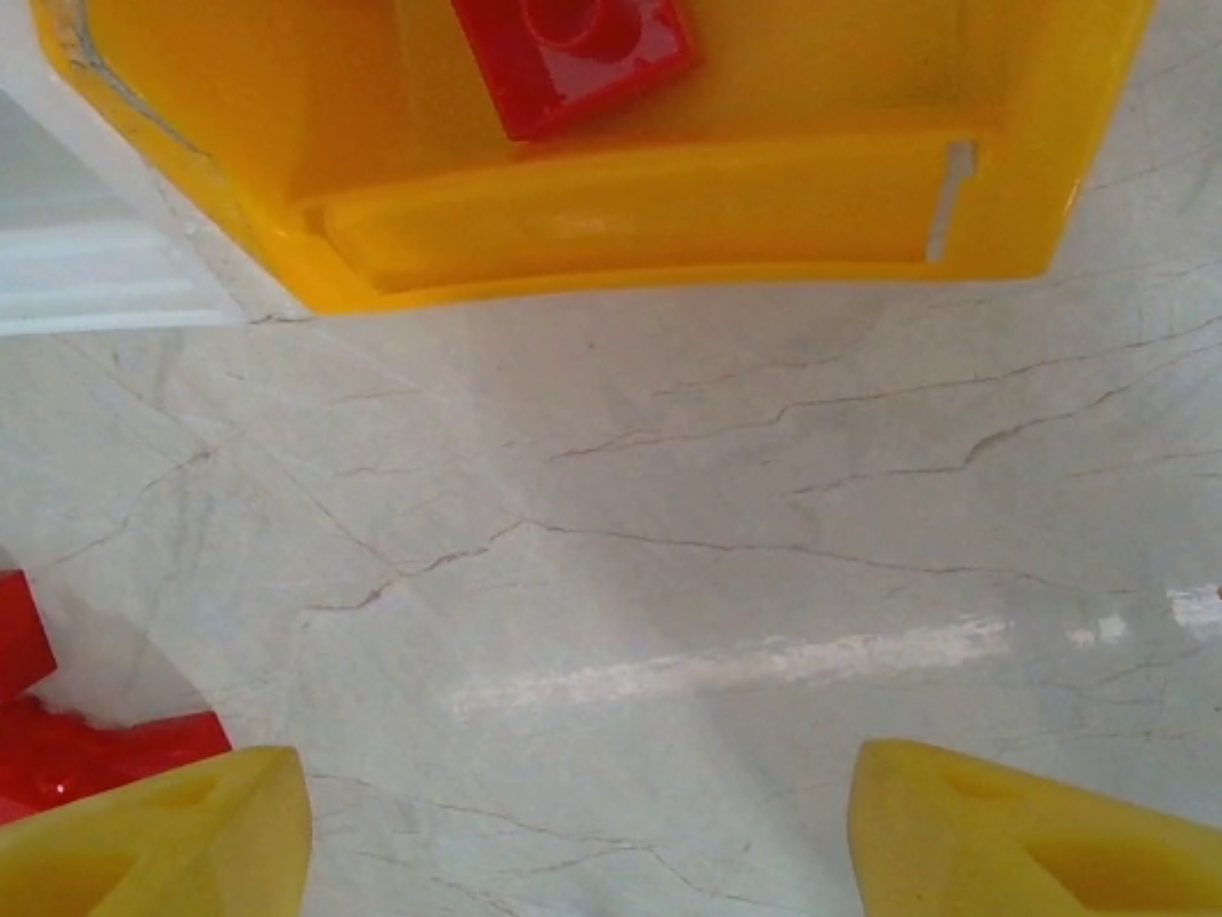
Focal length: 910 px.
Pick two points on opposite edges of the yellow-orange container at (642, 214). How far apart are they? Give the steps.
Physical span ~ 12.1 cm
Edge pixels: (86, 101), (1116, 101)
Apparent span = 1116 - 86 = 1030 px
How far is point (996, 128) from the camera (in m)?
0.108
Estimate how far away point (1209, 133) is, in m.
0.141
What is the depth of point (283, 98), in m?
0.139
